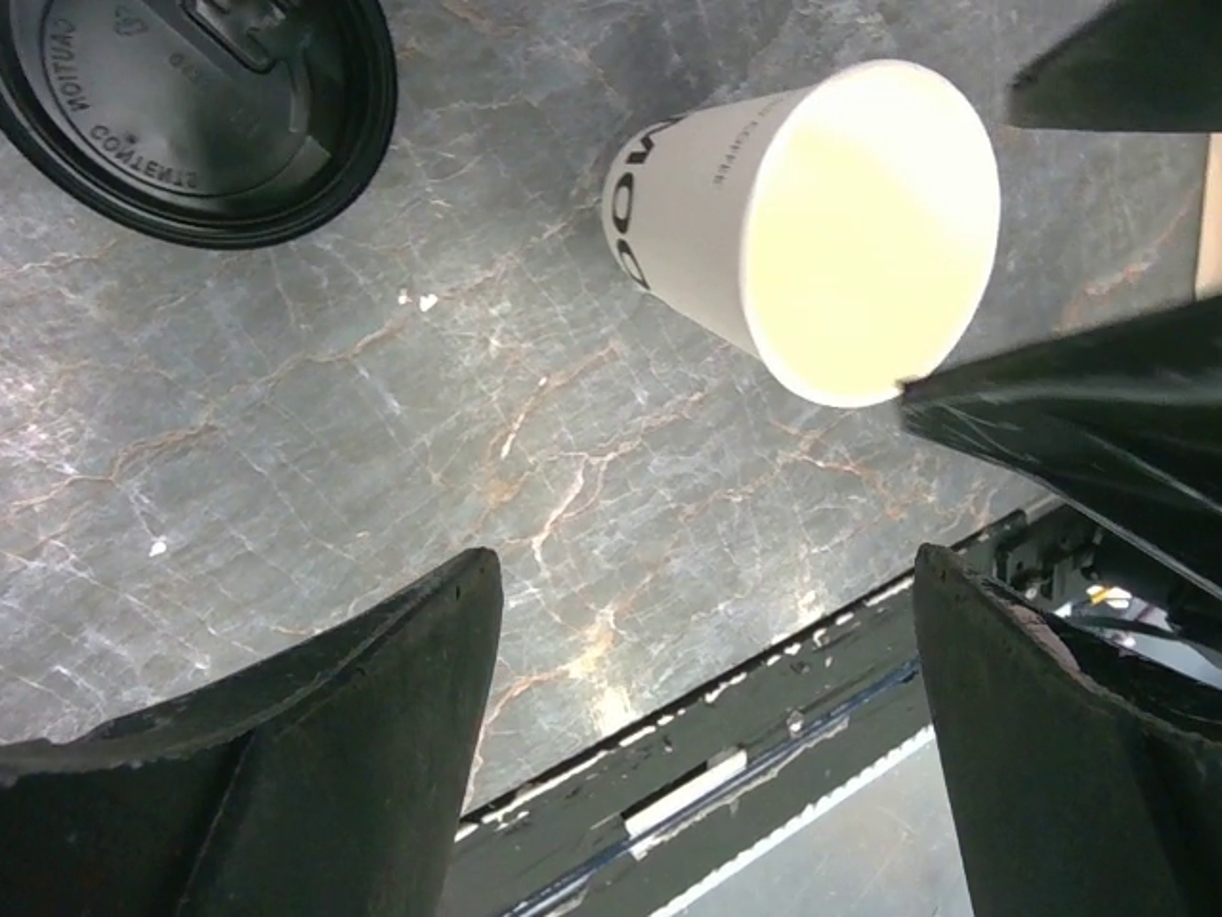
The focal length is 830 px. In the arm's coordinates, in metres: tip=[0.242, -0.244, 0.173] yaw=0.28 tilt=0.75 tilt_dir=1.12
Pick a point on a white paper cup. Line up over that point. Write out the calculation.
White paper cup: pixel (850, 211)
Going straight down, the gripper lands at: (452, 376)
Offset right in the picture ~ 0.098 m
Offset up in the picture ~ 0.054 m
Picture right, in the arm's axes = (cos(yaw), sin(yaw)) = (cos(0.28), sin(0.28)) = (0.961, 0.276)
Picture up, in the arm's axes = (-sin(yaw), cos(yaw)) = (-0.276, 0.961)
Move = offset right * picture right + offset up * picture up = 0.098 * (0.961, 0.276) + 0.054 * (-0.276, 0.961) = (0.079, 0.079) m
New position = tip + move = (0.242, -0.244) + (0.079, 0.079) = (0.321, -0.165) m
Distance to move = sqrt(0.079**2 + 0.079**2) = 0.112 m
Lined up already (within 0.02 m)? 0.112 >= 0.02, so no
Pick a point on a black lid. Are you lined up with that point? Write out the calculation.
Black lid: pixel (197, 109)
Going straight down, the gripper lands at: (452, 376)
Offset right in the picture ~ -0.059 m
Offset up in the picture ~ 0.083 m
Picture right, in the arm's axes = (cos(yaw), sin(yaw)) = (cos(0.28), sin(0.28)) = (0.961, 0.276)
Picture up, in the arm's axes = (-sin(yaw), cos(yaw)) = (-0.276, 0.961)
Move = offset right * picture right + offset up * picture up = -0.059 * (0.961, 0.276) + 0.083 * (-0.276, 0.961) = (-0.080, 0.063) m
New position = tip + move = (0.242, -0.244) + (-0.080, 0.063) = (0.162, -0.181) m
Distance to move = sqrt((-0.080)**2 + 0.063**2) = 0.102 m
Lined up (within 0.02 m)? 0.102 >= 0.02, so no
